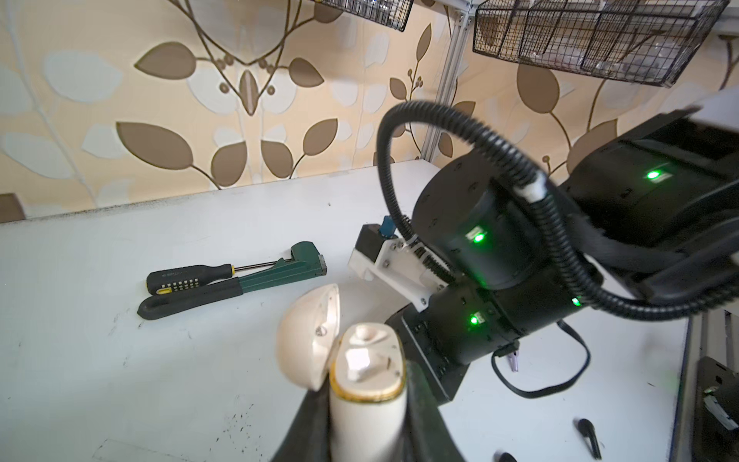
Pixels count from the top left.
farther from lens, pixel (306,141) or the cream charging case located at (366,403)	pixel (306,141)
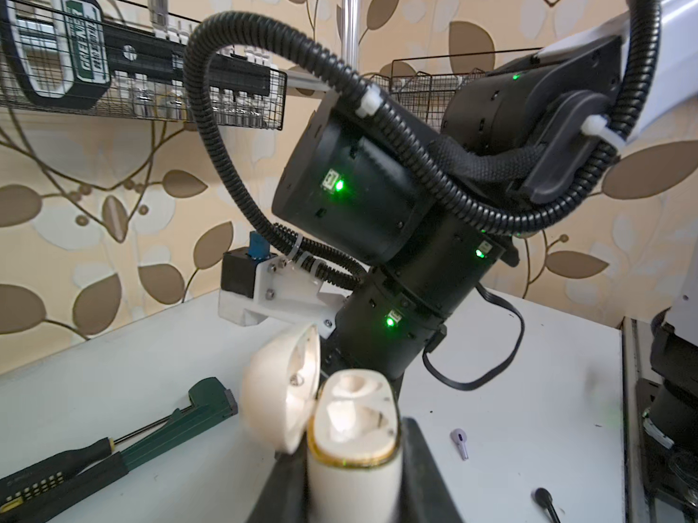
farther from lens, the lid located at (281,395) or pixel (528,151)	pixel (528,151)
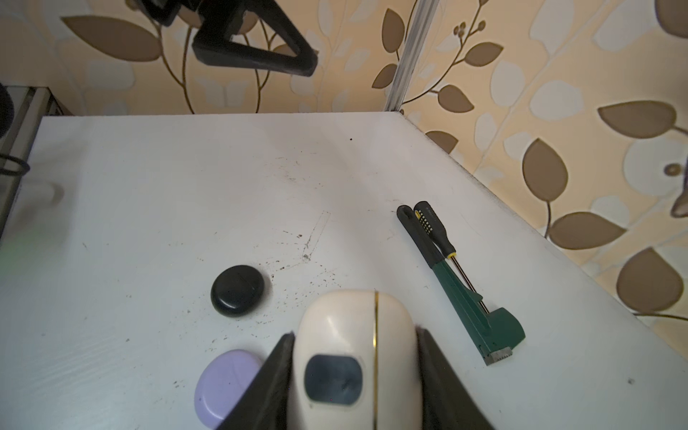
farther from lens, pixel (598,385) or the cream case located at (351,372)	pixel (598,385)
